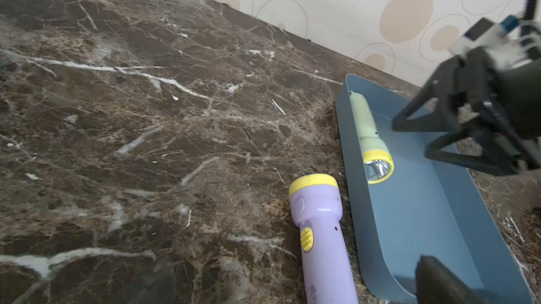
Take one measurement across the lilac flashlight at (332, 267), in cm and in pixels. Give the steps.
Actual span ≈ 3.6 cm
Opposite edges: (303, 274), (350, 263)
Span in the image = √((350 − 303)² + (274 − 263)²) = 48 px
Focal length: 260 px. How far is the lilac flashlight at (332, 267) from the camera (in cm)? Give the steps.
Depth = focal length × actual span ÷ span in the image = 260 × 3.6 ÷ 48 = 19.5 cm
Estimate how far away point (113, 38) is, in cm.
27.9
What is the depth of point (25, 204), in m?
0.164
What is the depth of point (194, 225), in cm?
20.2
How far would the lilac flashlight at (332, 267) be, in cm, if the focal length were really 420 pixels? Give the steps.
Depth = focal length × actual span ÷ span in the image = 420 × 3.6 ÷ 48 = 31.5 cm
